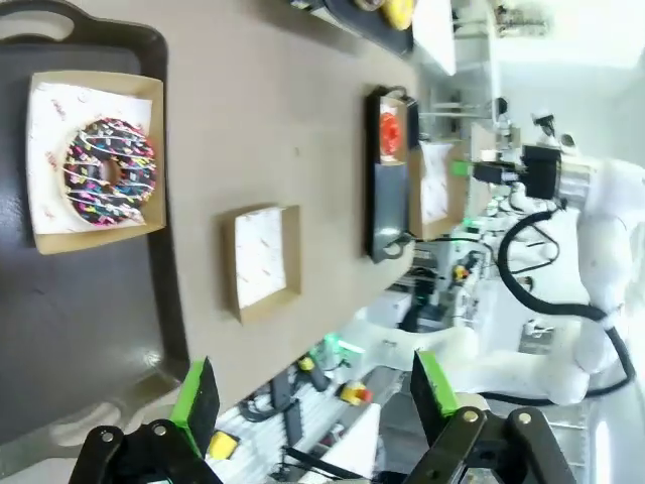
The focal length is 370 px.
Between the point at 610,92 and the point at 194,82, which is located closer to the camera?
the point at 194,82

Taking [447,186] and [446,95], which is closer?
[447,186]

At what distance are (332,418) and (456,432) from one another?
3.788 feet

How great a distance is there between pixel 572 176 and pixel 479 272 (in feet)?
8.04

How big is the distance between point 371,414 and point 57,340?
1232 millimetres

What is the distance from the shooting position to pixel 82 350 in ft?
0.96

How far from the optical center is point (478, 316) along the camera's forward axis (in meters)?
2.69

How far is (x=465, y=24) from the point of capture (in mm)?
3503

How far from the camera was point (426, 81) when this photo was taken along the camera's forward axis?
13.167 ft

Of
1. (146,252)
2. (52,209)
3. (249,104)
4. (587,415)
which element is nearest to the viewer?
(52,209)

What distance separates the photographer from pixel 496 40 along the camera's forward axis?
139.22 inches

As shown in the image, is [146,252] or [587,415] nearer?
[146,252]

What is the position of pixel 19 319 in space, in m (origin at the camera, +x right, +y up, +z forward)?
(-0.264, -0.063, 0.235)

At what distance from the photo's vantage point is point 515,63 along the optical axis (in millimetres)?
3517

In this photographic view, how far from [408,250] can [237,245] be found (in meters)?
0.68

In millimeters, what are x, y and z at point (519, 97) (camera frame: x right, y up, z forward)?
(2351, 1774, 3651)

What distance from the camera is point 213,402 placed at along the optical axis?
0.12 meters

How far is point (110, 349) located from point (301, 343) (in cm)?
36.1

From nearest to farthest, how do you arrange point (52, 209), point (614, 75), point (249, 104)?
point (52, 209), point (249, 104), point (614, 75)

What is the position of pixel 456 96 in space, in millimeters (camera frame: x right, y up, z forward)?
(1636, 1831, 3993)

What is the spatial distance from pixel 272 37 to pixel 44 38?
1.063 ft

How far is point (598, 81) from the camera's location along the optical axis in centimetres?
305.0

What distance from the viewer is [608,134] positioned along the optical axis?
3210 millimetres
